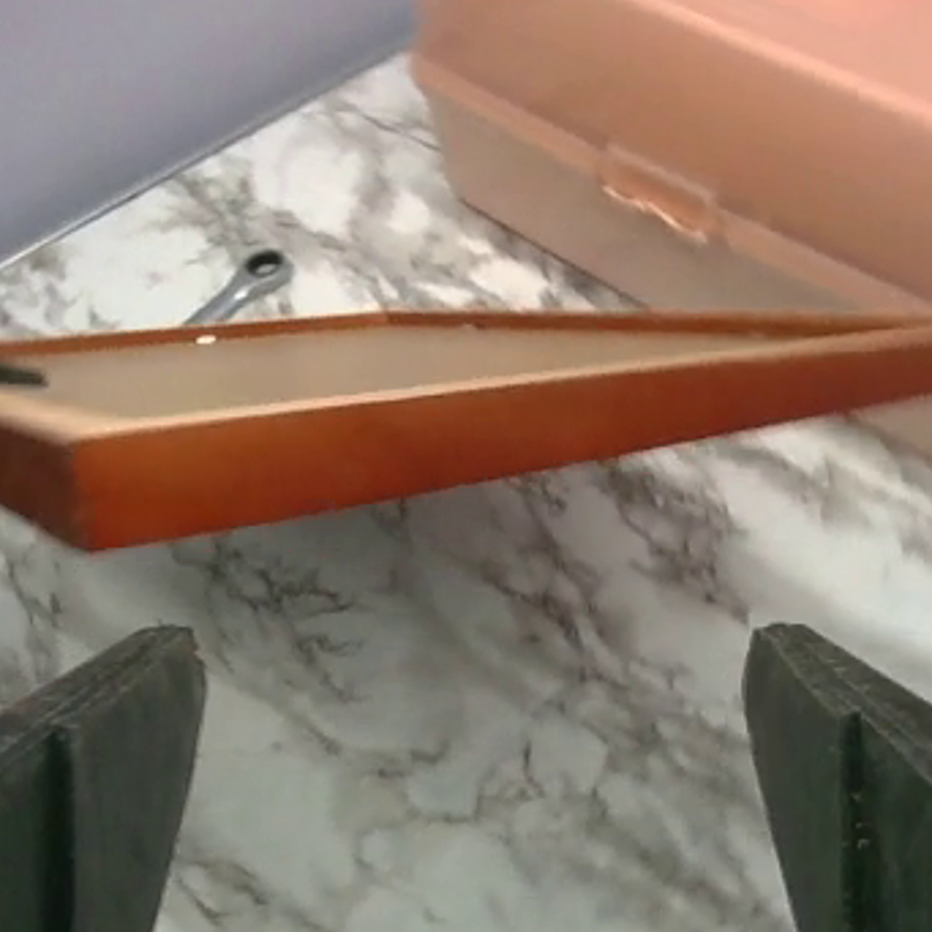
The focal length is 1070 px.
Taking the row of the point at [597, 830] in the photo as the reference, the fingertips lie above it.
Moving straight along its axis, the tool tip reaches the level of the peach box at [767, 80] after 404 mm.
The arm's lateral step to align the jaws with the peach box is 129 mm right.
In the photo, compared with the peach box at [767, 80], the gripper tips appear lower.
